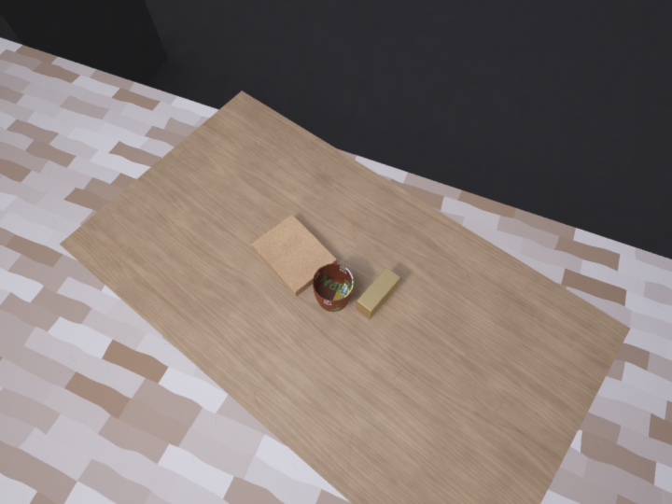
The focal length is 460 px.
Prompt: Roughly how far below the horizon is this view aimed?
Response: 63 deg.

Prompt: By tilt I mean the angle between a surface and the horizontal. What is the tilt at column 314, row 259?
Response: 0 deg.

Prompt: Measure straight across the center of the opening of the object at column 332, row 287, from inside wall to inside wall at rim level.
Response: 1.9 in.

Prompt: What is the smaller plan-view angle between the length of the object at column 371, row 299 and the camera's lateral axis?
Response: 49 deg.

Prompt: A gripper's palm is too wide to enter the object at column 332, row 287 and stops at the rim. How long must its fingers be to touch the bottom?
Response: 1.6 in.

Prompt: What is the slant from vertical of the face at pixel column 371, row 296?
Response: 90 deg.

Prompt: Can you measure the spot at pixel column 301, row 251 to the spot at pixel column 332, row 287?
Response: 2.5 in.

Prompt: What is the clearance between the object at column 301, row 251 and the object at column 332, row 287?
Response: 0.3 in.

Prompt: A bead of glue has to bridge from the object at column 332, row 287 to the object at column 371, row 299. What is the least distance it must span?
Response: 0.4 in.

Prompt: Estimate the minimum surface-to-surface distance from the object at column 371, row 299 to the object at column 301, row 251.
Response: 2.4 in.

